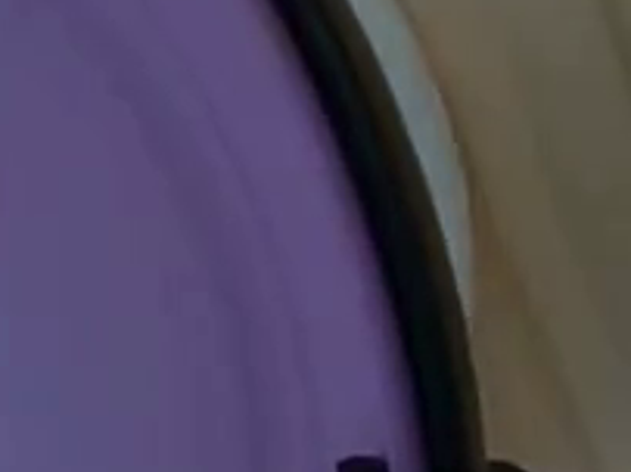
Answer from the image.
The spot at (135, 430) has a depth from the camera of 5 in.
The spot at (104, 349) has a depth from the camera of 5 in.
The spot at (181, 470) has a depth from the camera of 5 in.
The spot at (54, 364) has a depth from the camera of 5 in.
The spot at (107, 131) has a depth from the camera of 5 in.
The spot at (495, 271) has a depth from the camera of 7 in.
